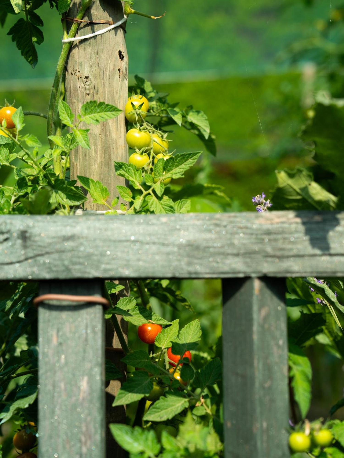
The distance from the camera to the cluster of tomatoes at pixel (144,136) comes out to 0.95 m.
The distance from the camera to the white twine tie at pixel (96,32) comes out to 0.94 m.
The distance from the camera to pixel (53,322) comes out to 0.75 m.
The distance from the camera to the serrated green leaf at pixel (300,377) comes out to 0.74 m.
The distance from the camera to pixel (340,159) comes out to 0.74 m.
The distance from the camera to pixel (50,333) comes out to 0.75 m.
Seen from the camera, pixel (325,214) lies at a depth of 0.74 m.
